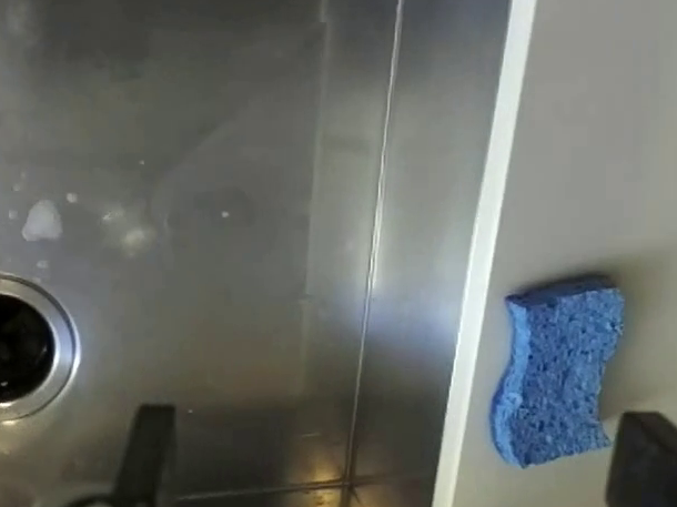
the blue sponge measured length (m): 0.108
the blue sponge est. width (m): 0.058
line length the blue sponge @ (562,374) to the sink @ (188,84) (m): 0.298
